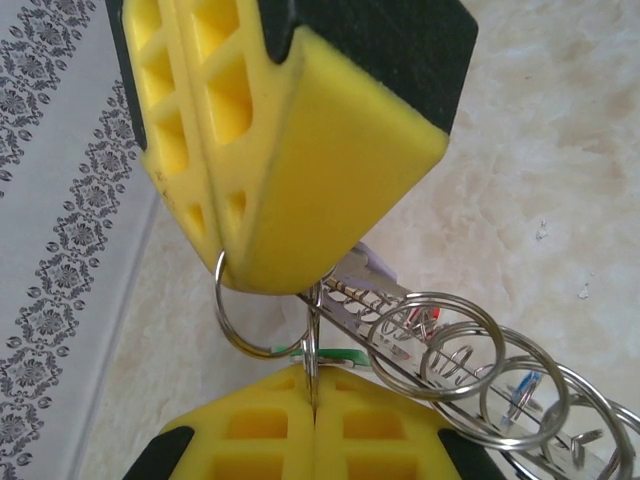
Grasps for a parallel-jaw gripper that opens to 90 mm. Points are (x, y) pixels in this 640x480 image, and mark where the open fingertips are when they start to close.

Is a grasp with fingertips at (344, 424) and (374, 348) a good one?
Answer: No

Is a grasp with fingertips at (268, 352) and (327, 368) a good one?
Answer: No

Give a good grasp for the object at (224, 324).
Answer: [[257, 384], [296, 313]]

